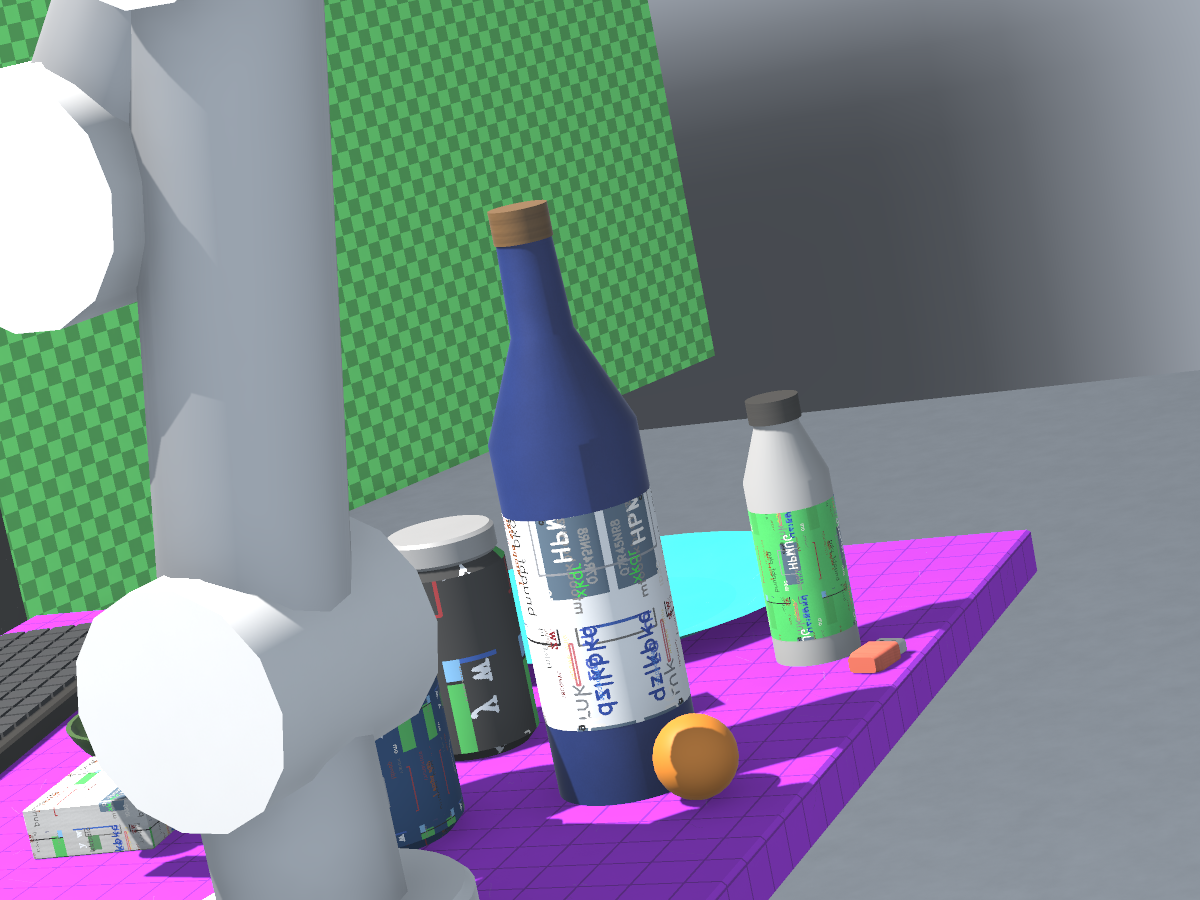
From the camera, how far is the jar at <473, 634> (m)? Roughly is fine. About 1.6m
For my depth test, please say which of the bottle at <797, 537> and pixel <330, 96> is the farther object. Pixel <330, 96>
What's the camera depth reading for the ball at <695, 756> (m)? Roughly is fine. About 1.4m
Please determine how far apart pixel <166, 468> and the ball at <695, 756> are. Give it in m. Roughly is fine. About 0.3m
I'd like to know the distance between the bottle at <797, 537> and the jar at <473, 634>. Give it in m. Roughly is fine. About 0.2m
Seen from the camera, which is farther off, pixel <1059, 645> or pixel <166, 468>? Pixel <1059, 645>
